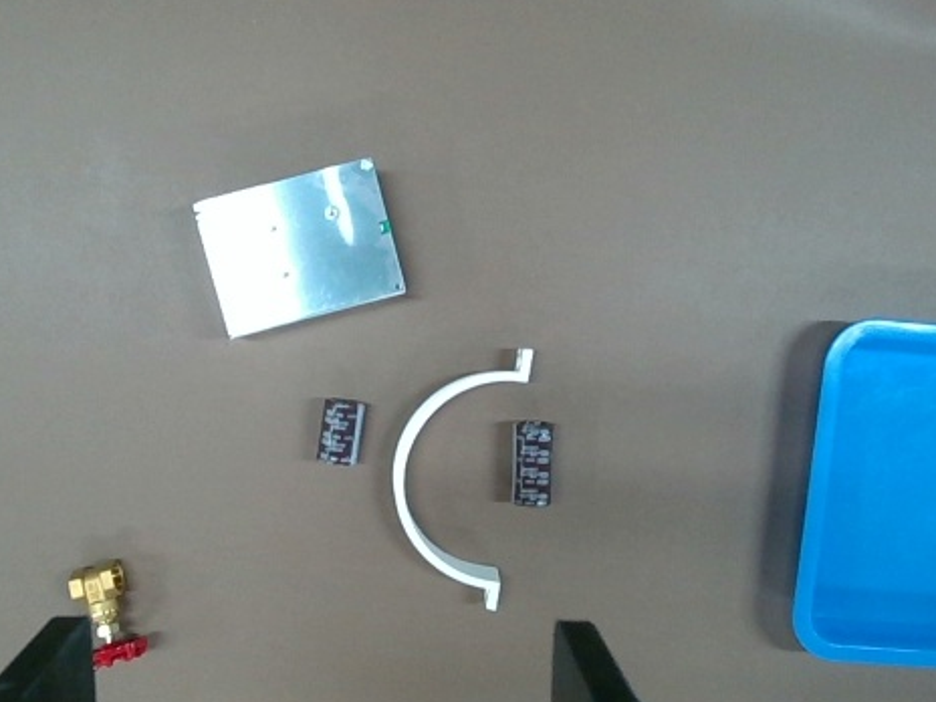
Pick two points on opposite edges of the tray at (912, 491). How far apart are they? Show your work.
True size: about 25.9 cm
Edge pixels: (899, 664), (921, 326)
Size in the image = sqrt((921 - 899)^2 + (664 - 326)^2) = 339 px
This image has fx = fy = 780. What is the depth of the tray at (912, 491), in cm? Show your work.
Distance = focal length * true size / size in the image = 780 * 25.9 / 339 = 59.6 cm
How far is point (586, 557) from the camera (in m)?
0.616
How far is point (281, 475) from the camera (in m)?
0.604
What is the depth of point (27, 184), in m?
0.582
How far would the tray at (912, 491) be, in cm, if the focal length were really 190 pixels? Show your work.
Distance = focal length * true size / size in the image = 190 * 25.9 / 339 = 14.5 cm
